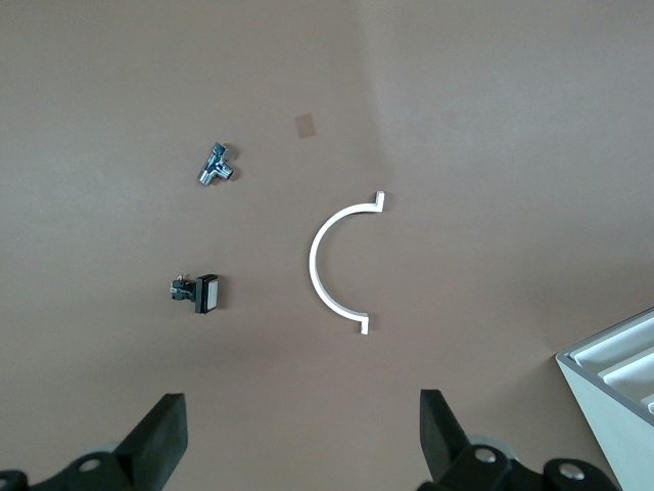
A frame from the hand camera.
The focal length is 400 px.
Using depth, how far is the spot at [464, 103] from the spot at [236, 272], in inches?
About 15.3 inches
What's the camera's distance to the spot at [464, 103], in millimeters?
About 530 millimeters
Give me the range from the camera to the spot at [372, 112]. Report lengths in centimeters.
About 53.3 centimeters
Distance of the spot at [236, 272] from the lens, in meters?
About 0.563 meters
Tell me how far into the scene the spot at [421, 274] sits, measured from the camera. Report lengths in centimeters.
About 56.0 centimeters
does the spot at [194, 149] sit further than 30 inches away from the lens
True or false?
False
